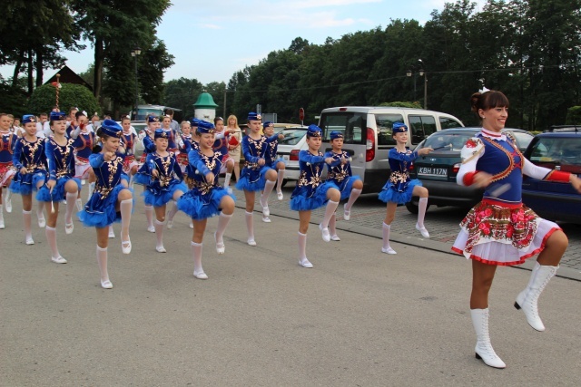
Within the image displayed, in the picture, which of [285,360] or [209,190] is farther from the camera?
[209,190]

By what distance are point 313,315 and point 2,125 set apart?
8181mm

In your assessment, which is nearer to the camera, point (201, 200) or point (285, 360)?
point (285, 360)

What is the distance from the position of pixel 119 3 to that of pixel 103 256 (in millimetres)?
43227

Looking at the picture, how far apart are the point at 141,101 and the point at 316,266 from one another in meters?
53.2

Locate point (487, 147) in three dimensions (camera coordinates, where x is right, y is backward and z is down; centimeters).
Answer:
(147, -441, -35)

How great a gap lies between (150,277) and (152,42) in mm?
43379

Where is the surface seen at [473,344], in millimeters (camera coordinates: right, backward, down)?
(1508, -4848, 1250)

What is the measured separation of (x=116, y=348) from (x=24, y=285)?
8.23ft

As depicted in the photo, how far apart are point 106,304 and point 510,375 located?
382 centimetres

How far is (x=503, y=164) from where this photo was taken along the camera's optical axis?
4391 millimetres

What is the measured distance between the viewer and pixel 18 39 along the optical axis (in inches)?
1560

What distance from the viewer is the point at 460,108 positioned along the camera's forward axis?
201 ft

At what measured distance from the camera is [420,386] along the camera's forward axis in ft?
13.2

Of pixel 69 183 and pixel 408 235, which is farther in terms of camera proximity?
pixel 408 235

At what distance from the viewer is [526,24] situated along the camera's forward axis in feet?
179

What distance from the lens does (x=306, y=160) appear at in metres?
8.08

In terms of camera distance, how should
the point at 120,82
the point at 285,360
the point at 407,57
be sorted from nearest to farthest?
the point at 285,360
the point at 120,82
the point at 407,57

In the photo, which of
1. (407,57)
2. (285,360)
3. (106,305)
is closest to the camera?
(285,360)

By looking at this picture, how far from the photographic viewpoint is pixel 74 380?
13.4 feet

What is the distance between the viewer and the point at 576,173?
28.5 ft

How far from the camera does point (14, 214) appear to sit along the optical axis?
12125mm

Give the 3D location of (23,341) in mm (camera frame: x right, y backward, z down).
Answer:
(-2193, -4824, 1214)
